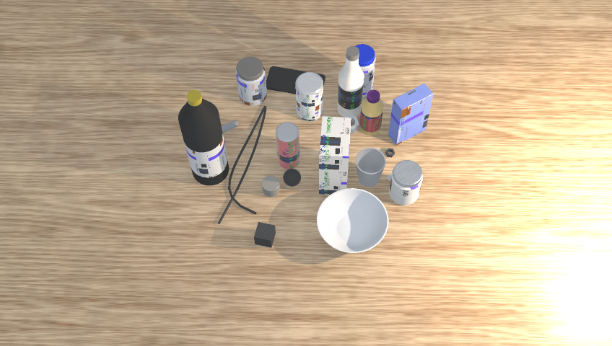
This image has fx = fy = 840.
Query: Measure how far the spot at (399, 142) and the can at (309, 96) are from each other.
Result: 0.25 metres
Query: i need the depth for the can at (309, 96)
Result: 1.96 metres
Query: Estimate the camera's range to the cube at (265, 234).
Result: 1.87 metres
